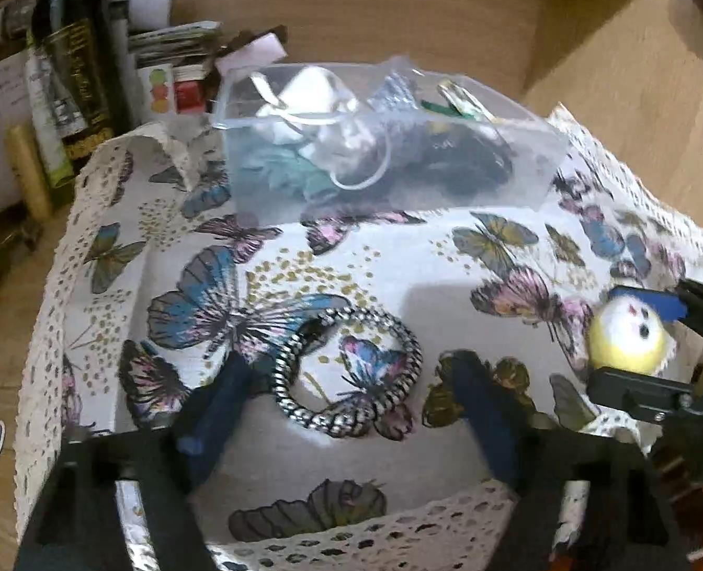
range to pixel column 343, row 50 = 345 millimeters
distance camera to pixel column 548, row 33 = 333 millimeters
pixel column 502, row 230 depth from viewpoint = 213 millimeters
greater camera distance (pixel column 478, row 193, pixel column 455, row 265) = pixel column 478, row 193
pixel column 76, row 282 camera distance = 135 millimeters
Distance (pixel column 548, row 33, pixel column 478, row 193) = 436 millimeters
